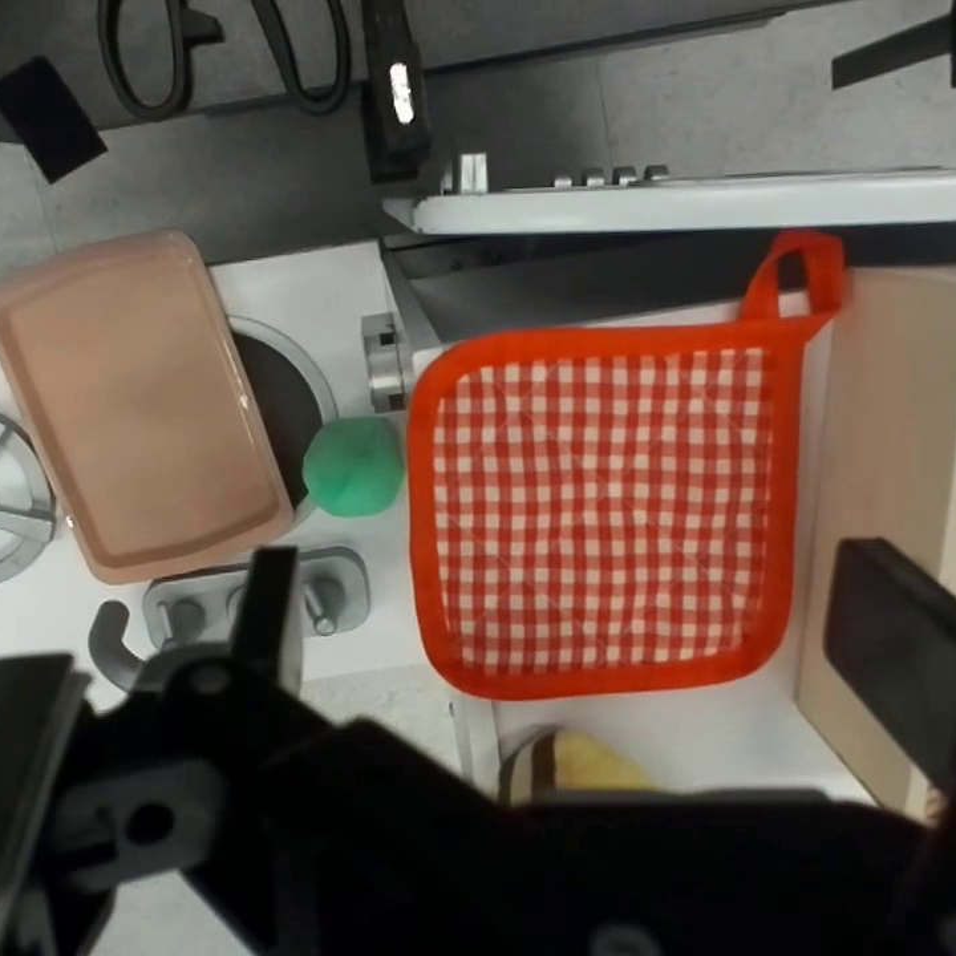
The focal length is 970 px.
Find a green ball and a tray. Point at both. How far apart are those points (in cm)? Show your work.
Green ball: at (353, 466), depth ≈ 60.6 cm
Tray: at (137, 404), depth ≈ 64.5 cm
Offset in the image plane ≈ 15.1 cm
Depth offset = 64.5 - 60.6 = 3.9 cm
Total distance = sqrt(offset in the image plane^2 + depth offset^2) = sqrt(15.1^2 + 3.9^2) = 15.6 cm
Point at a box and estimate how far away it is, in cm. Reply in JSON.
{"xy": [895, 437], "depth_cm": 23.2}
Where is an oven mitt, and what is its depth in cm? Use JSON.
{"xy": [606, 510], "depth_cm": 27.4}
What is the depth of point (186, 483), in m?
0.660
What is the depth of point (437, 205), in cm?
24.0
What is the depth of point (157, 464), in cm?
65.6
